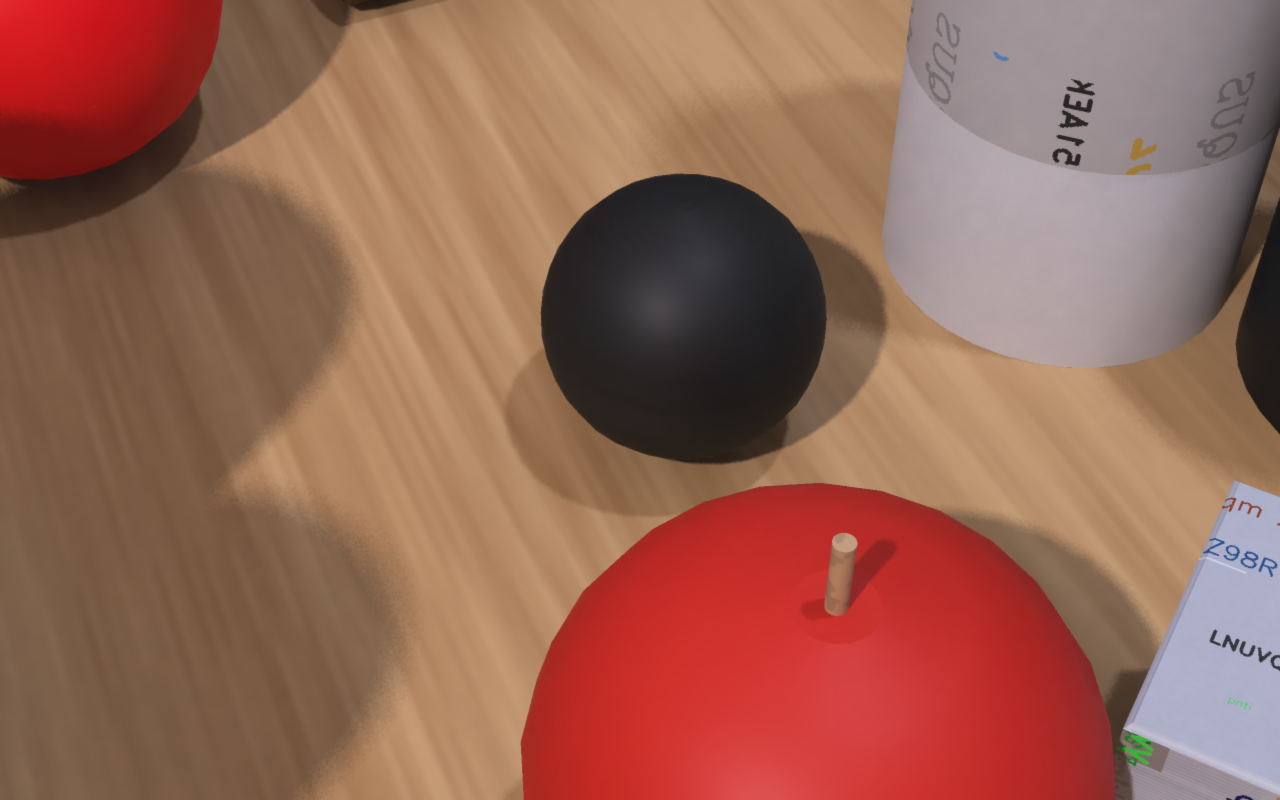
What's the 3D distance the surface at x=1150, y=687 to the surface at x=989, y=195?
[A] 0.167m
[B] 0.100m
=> [B] 0.100m
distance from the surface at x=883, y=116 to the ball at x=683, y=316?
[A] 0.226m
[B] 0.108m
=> [B] 0.108m
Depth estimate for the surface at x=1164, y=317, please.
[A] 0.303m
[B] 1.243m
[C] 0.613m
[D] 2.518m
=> [A] 0.303m
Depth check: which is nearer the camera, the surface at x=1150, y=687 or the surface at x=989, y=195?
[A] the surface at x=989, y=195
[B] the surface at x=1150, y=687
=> [B] the surface at x=1150, y=687
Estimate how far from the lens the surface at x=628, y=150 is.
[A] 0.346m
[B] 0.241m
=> [A] 0.346m
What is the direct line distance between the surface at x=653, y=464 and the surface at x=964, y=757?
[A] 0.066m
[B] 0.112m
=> [B] 0.112m
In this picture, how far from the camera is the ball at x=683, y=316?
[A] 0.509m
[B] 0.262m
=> [B] 0.262m
